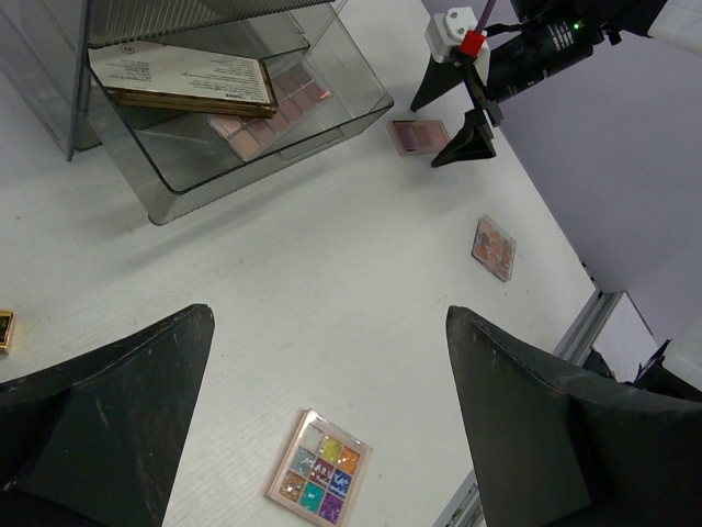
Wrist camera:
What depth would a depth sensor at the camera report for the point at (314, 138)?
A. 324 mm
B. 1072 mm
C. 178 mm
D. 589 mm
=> A. 324 mm
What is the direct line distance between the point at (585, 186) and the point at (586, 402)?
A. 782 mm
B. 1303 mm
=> A. 782 mm
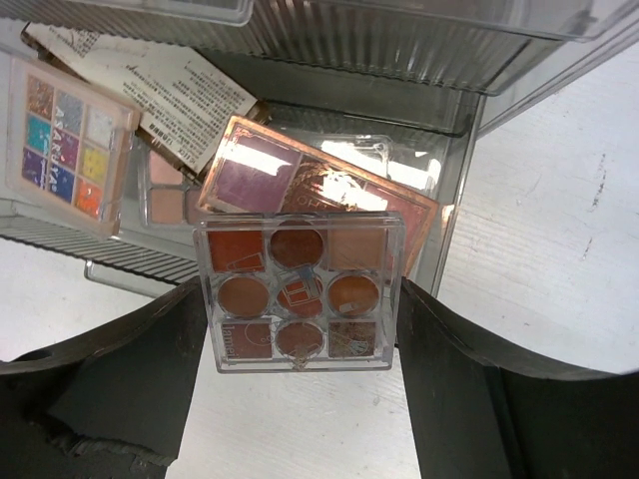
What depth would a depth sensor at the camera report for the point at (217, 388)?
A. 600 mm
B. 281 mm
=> B. 281 mm
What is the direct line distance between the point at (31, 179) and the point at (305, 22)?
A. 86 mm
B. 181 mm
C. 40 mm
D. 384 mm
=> B. 181 mm
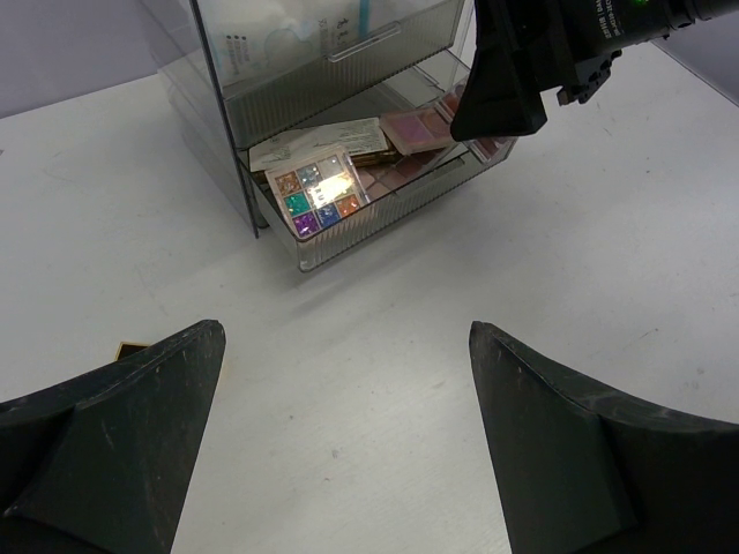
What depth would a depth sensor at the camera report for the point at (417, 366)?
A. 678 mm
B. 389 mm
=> B. 389 mm
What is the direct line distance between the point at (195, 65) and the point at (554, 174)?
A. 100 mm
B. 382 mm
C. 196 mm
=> B. 382 mm
